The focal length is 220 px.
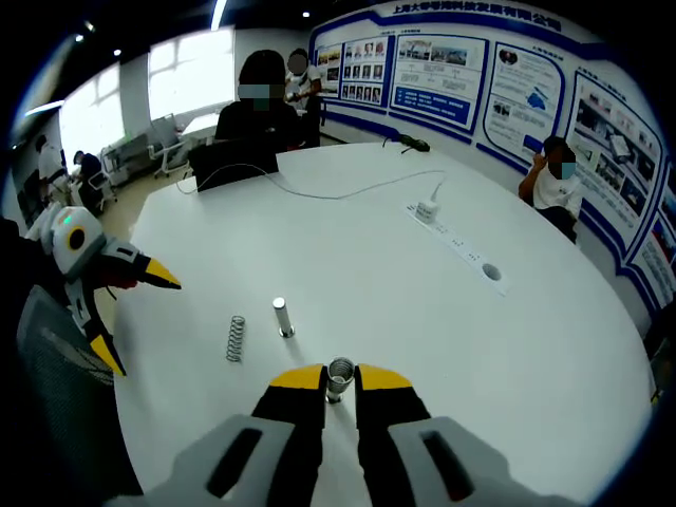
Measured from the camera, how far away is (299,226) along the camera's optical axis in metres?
0.37

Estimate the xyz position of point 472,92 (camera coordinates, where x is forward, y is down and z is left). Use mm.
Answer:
(1316, -1533, -1188)

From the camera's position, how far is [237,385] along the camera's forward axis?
7.11 inches

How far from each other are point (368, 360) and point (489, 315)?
19.1 cm

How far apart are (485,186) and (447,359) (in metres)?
0.69

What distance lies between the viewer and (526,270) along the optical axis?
33.5cm

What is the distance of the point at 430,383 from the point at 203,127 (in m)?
2.19

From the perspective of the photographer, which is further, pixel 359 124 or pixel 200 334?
pixel 359 124

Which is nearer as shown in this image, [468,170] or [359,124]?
[468,170]

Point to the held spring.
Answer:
(339,373)

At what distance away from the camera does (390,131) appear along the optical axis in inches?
95.65

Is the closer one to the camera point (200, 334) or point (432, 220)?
point (200, 334)

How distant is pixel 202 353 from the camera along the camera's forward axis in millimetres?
198

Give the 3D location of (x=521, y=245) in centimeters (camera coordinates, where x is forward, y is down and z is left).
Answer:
(39.9, -3.6, -42.3)

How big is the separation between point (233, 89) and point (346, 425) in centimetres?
473.3

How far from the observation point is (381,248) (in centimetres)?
34.6

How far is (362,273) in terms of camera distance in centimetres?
30.5

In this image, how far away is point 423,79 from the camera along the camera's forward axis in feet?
5.45
